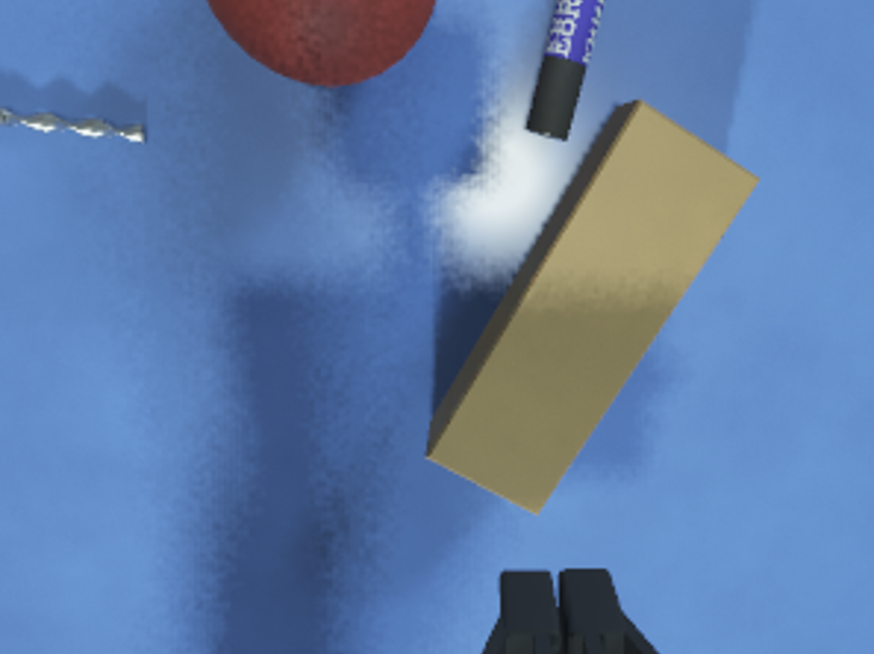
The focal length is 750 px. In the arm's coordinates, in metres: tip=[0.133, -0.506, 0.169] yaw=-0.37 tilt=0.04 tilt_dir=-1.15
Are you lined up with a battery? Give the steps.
Battery: at (569, 48)
Where the gripper would land: (511, 384)
Error right in the picture: about 0.019 m
Error up in the picture: about 0.101 m
Picture right, in the arm's axes = (cos(yaw), sin(yaw)) = (cos(-0.37), sin(-0.37)) = (0.932, -0.362)
Picture up, in the arm's axes = (-sin(yaw), cos(yaw)) = (0.362, 0.932)
Move = error right * picture right + error up * picture up = 0.019 * (0.932, -0.362) + 0.101 * (0.362, 0.932) = (0.054, 0.087) m
Target = tip + move = (0.133, -0.506) + (0.054, 0.087) = (0.187, -0.419) m
Length of the move = sqrt(0.054^2 + 0.087^2) = 0.102 m
Lined up (within 0.02 m)? 0.102 >= 0.02, so no
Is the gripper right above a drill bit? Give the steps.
Drill bit: at (10, 116)
Where the gripper would land: (511, 384)
Error right in the picture: about -0.159 m
Error up in the picture: about 0.082 m
Picture right, in the arm's axes = (cos(yaw), sin(yaw)) = (cos(-0.37), sin(-0.37)) = (0.932, -0.362)
Picture up, in the arm's axes = (-sin(yaw), cos(yaw)) = (0.362, 0.932)
Move = error right * picture right + error up * picture up = -0.159 * (0.932, -0.362) + 0.082 * (0.362, 0.932) = (-0.119, 0.134) m
Target = tip + move = (0.133, -0.506) + (-0.119, 0.134) = (0.014, -0.372) m
Length of the move = sqrt((-0.119)^2 + 0.134^2) = 0.179 m
Lined up (within 0.02 m)? 0.179 >= 0.02, so no
